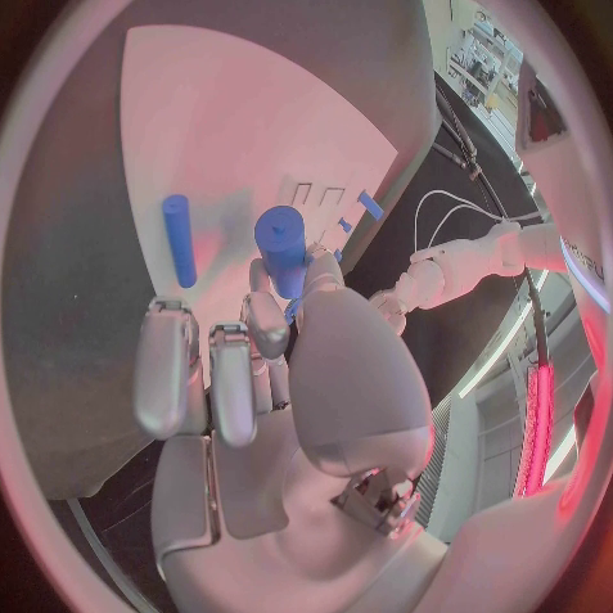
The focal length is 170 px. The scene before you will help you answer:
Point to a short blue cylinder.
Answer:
(280, 240)

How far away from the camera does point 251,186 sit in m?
0.107

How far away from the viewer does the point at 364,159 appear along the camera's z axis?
0.194 m

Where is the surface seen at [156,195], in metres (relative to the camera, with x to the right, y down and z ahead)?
(-0.075, -0.045, 0.060)

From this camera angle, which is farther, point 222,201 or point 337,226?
point 337,226

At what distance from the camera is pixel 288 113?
8.5 centimetres

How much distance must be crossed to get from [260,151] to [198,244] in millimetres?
66

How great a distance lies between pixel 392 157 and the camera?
10.20 inches

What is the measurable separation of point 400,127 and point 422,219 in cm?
50.6

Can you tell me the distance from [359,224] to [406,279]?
162 millimetres

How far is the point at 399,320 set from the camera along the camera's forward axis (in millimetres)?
356

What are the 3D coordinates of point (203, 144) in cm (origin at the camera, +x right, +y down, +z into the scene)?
(-5.2, -6.6, 6.4)

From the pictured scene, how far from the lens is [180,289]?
11.2 centimetres

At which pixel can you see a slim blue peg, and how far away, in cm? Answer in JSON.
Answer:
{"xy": [177, 238], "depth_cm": 7.2}

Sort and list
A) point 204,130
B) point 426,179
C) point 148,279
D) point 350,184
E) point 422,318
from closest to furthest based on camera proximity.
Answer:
point 204,130 → point 148,279 → point 350,184 → point 426,179 → point 422,318

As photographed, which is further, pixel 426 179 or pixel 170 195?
pixel 426 179

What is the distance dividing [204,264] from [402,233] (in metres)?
0.754

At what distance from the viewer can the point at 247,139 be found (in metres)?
0.080

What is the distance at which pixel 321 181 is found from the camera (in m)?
0.165
